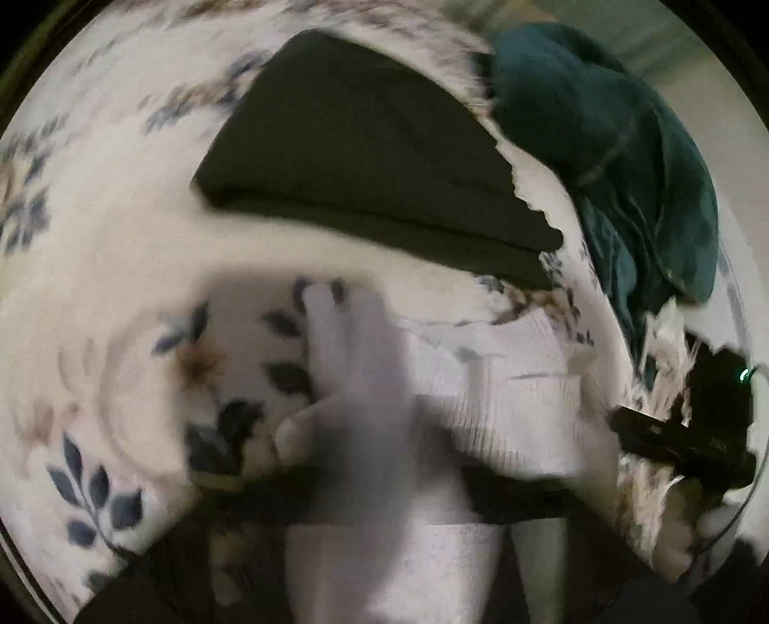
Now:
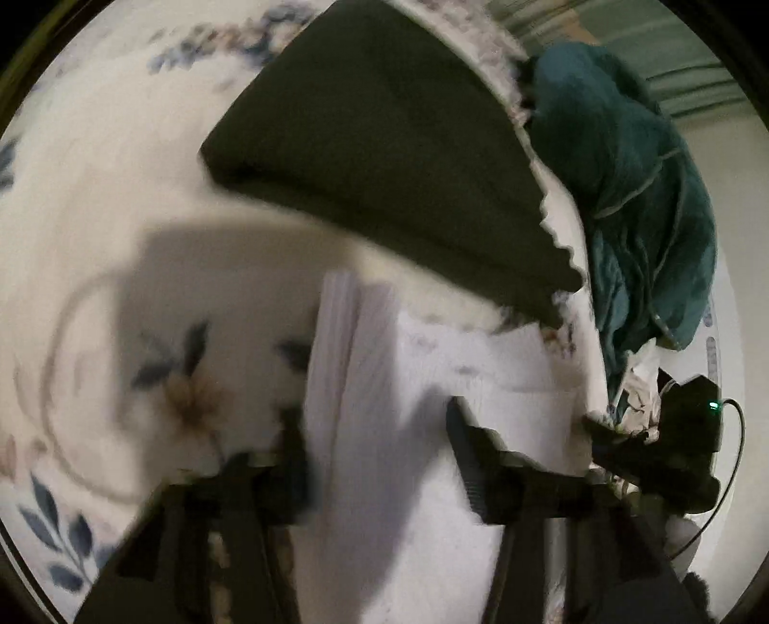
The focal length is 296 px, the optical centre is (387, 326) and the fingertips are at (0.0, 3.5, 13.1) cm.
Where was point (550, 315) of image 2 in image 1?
[537, 280]
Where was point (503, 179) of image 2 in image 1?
[471, 161]
